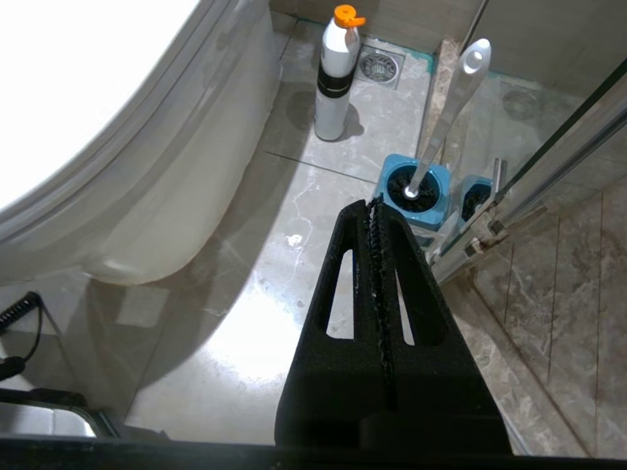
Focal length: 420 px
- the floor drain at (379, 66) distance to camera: 0.897 m
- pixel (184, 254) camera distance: 0.687 m
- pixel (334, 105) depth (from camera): 0.721 m
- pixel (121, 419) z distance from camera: 0.629 m
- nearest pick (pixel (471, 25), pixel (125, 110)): Pixel (125, 110)
